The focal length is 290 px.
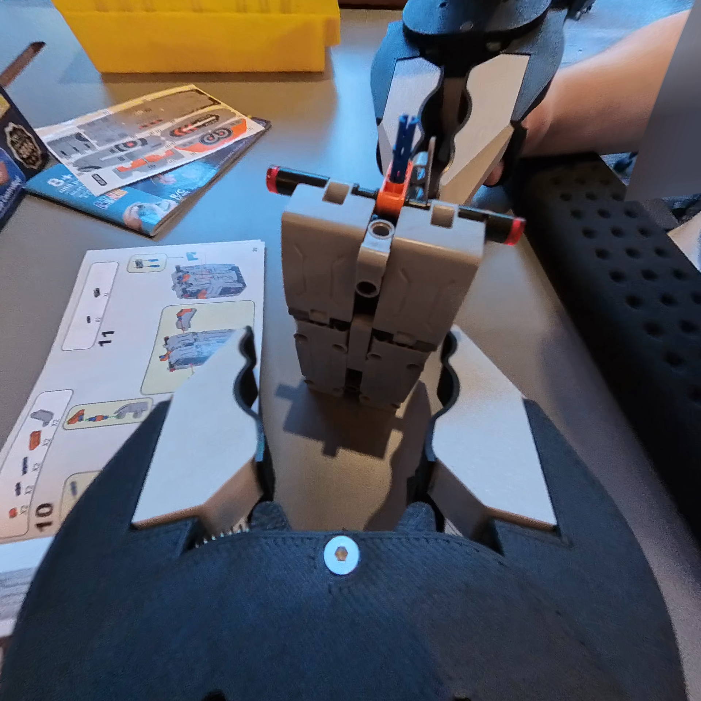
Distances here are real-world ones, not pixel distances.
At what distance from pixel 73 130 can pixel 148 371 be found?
292 millimetres

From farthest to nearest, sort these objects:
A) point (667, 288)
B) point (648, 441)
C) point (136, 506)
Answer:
point (667, 288) → point (648, 441) → point (136, 506)

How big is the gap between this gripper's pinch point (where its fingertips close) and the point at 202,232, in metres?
0.16

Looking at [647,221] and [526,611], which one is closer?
[526,611]

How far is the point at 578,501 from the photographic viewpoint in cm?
6.2

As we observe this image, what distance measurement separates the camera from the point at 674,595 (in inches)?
5.39

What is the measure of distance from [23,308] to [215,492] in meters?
0.23

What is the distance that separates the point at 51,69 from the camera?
1.119 ft

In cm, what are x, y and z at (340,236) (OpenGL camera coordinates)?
(-0.3, 3.1, -7.9)

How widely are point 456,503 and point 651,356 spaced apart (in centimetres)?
19.1

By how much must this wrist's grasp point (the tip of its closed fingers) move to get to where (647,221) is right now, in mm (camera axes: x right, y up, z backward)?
(235, 87, -79)

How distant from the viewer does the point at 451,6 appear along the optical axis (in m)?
0.15

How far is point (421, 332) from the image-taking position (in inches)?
3.92

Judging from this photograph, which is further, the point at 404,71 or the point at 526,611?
the point at 404,71

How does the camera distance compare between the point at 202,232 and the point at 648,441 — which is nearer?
the point at 648,441

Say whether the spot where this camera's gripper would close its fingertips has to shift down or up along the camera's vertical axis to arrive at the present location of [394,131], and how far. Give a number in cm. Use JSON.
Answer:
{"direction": "up", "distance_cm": 9.3}

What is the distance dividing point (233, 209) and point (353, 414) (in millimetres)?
200

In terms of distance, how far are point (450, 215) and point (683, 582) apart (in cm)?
20.5

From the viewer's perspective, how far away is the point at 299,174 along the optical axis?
0.312 feet

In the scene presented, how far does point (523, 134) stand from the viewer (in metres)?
0.16

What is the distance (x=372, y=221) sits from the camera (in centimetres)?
8.2

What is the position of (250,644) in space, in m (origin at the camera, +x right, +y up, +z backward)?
(-0.014, -0.041, -0.041)

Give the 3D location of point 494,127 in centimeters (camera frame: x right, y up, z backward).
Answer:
(6.5, 10.1, -13.3)

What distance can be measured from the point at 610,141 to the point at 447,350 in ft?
0.96

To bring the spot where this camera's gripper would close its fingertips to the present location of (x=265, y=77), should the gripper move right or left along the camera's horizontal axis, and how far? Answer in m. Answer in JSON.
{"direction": "left", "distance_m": 0.103}

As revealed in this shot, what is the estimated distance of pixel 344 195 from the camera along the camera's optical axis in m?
0.09

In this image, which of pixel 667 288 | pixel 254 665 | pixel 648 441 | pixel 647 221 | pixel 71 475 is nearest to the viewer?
pixel 254 665
